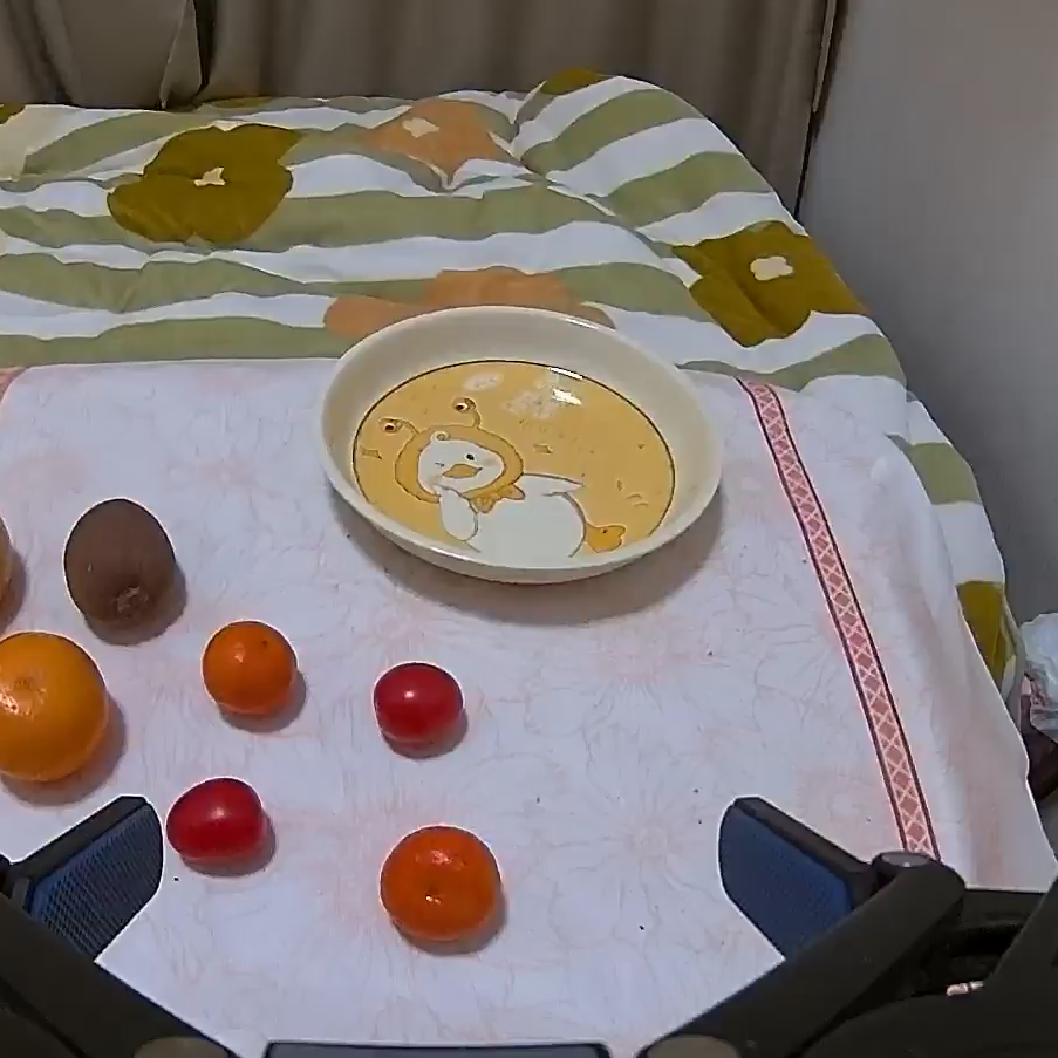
Input: To fix the centring error on the duck-patterned bowl at (696, 487), should the camera be rotated right or left? Return JSON.
Output: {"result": "right"}
Input: If the small orange at (438, 885) were moved to the other side of the small red fruit at (216, 820), which way would it travel in the picture, left or right? Return JSON.
Output: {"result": "left"}
Input: Which image direction, left or right, takes a centred tool toward the small red fruit at (216, 820)? Return JSON.
Output: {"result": "left"}
Input: Scanning the photo bottom row first and moving up, which gets encountered later, the kiwi at (118, 570) or the small red fruit at (216, 820)? Return JSON.
Output: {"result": "the kiwi"}
Input: If a robot used the kiwi at (118, 570)'s position as its estimate of where the small orange at (438, 885) is, which way would that estimate be off in the image, left or right? Return JSON.
Output: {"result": "left"}
